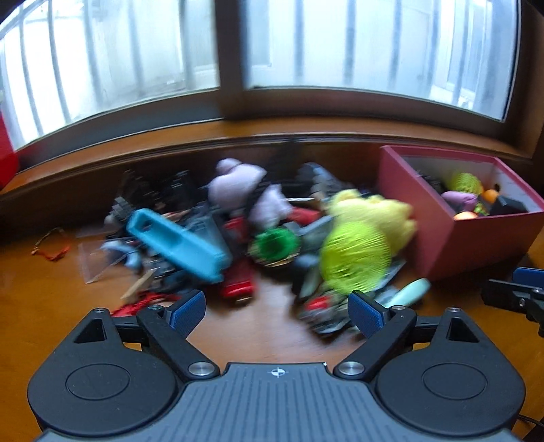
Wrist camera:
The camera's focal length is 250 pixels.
i need the depth for the spot at pixel column 281, row 289
26.3 centimeters

In this picture, how far from the camera is the spot at pixel column 269, row 230?
27.6 centimeters

What's the distance to the spot at pixel column 395, row 120 from the camera position?
41.1 centimeters

Which one's further back, the spot at pixel column 267, row 26 or the spot at pixel column 95, row 188?
The spot at pixel column 267, row 26

Estimate the distance between the camera and the spot at pixel column 86, row 377.
4.1 centimeters

